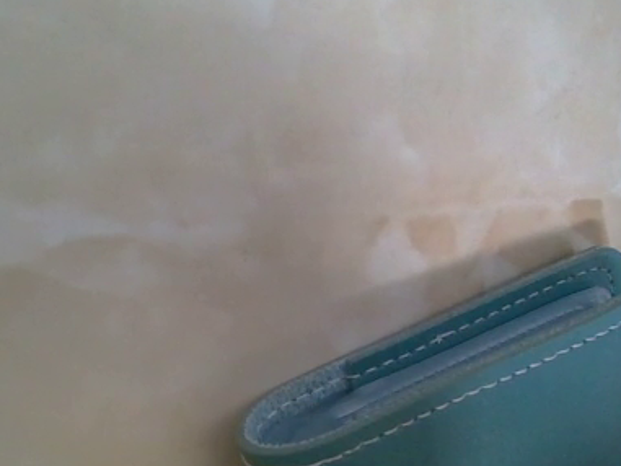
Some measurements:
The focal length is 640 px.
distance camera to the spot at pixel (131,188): 0.081 meters
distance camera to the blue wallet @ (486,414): 0.095 meters
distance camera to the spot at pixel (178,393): 0.089 meters
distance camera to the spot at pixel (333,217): 0.096 meters
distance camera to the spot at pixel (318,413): 0.095 meters
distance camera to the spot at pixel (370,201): 0.098 meters
